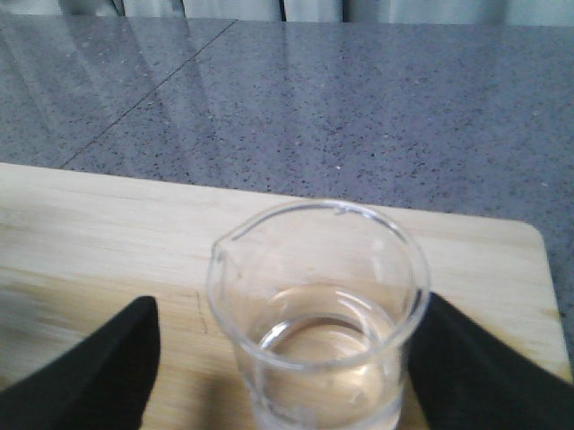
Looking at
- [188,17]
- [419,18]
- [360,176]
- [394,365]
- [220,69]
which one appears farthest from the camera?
[188,17]

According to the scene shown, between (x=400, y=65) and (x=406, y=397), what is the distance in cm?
29.8

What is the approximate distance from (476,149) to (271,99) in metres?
0.154

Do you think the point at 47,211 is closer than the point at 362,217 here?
No

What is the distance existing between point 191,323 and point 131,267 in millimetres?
43

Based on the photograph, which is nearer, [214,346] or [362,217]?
[362,217]

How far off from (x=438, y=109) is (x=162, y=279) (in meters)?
0.223

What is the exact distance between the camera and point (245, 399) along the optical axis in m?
0.137

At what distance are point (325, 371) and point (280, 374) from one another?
0.041 feet

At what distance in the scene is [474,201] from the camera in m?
0.229

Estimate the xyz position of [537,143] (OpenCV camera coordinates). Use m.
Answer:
(0.148, -0.037, 0.265)

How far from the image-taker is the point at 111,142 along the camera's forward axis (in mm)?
304

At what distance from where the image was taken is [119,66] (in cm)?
41.3

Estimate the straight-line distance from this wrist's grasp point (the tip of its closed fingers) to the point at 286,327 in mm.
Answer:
19

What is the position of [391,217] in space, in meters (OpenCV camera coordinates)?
(0.045, 0.005, 0.198)

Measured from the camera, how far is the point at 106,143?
30.4 centimetres

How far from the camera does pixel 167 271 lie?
0.182 meters

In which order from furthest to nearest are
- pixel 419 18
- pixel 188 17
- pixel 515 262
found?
pixel 188 17 > pixel 419 18 > pixel 515 262

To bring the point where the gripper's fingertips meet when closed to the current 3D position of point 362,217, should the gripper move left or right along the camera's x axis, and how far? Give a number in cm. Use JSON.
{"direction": "right", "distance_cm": 1.8}

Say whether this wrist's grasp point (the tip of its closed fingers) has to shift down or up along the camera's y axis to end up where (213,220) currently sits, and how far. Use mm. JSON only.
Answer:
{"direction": "up", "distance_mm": 25}

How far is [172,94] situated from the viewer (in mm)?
358

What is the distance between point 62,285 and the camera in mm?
181

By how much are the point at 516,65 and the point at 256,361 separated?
351 mm

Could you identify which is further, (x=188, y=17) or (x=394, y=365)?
(x=188, y=17)

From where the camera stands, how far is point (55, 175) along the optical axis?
244 mm

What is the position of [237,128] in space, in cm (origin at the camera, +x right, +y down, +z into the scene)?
(-3.7, -5.4, 30.8)

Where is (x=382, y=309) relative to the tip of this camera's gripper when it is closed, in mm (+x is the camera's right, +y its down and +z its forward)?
(25, -3, 4)
